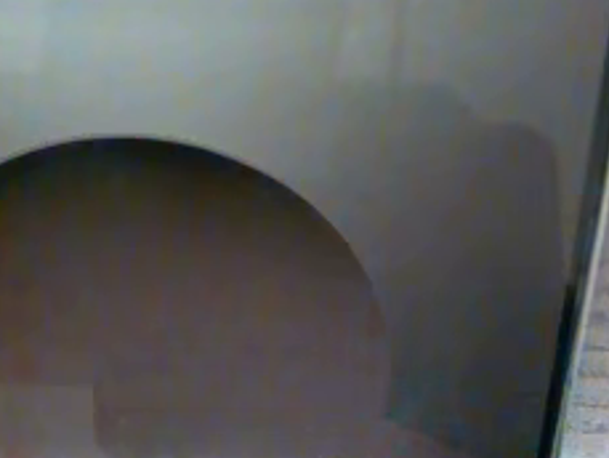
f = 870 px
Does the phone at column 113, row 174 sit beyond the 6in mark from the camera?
no
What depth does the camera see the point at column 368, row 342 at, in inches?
approximately 3.0in
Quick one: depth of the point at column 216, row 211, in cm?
approximately 6.9cm
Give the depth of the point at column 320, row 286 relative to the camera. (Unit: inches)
approximately 2.9in
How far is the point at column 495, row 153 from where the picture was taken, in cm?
approximately 7.1cm
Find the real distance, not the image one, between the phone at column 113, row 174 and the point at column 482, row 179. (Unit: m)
approximately 0.029m
